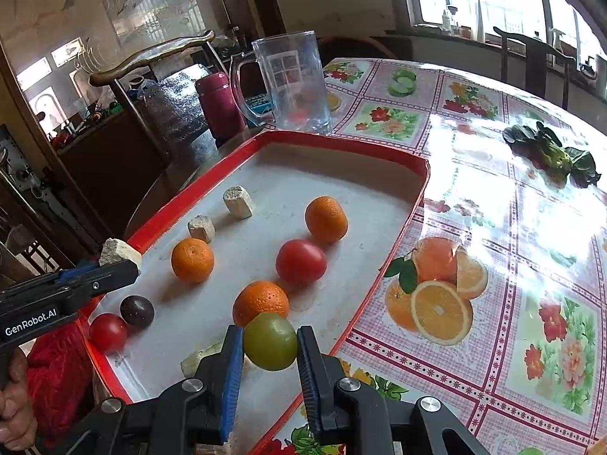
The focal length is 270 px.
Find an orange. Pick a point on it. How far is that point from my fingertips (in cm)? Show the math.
Where the fingertips would meet: pixel (270, 337), depth ≈ 12.9 cm
Orange: pixel (259, 297), depth ≈ 15.5 cm
Forward = object depth - fingertip depth = 15.5 - 12.9 = 2.6 cm
Right of the fingertips ≈ -0.6 cm
Down from the fingertips ≈ -1.7 cm
Distance = √(forward² + right² + down²) = √(2.6² + (-0.6)² + (-1.7)²) = 3.2 cm
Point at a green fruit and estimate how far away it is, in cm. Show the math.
Location: (269, 334)
Edge pixels: (269, 312), (269, 370)
Span in the image = 370 - 312 = 58 px
Actual span ≈ 2.6 cm
Depth = focal length · actual span / span in the image = 270 · 2.6 / 58 = 12.1 cm
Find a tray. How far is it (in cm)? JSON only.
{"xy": [284, 169], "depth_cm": 29.5}
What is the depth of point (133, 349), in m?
0.191
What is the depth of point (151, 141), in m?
0.619
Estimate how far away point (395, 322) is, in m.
0.157
